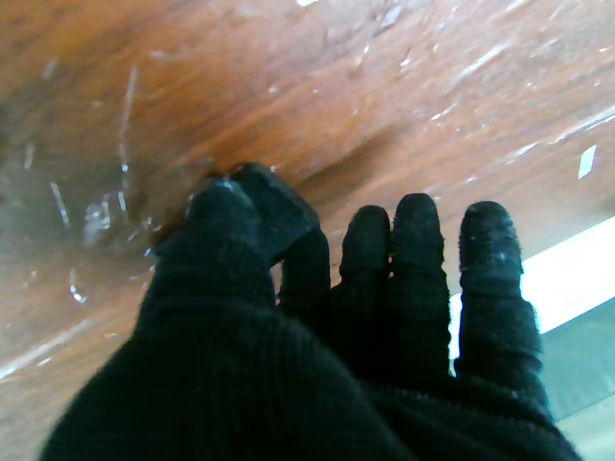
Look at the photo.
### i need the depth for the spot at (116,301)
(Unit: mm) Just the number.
157

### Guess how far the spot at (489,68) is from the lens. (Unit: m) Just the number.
0.120

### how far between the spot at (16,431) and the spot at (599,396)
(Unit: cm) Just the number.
50.5

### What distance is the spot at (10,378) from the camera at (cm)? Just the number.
17.6

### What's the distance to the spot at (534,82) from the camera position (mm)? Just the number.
135

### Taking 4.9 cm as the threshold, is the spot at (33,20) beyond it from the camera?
yes

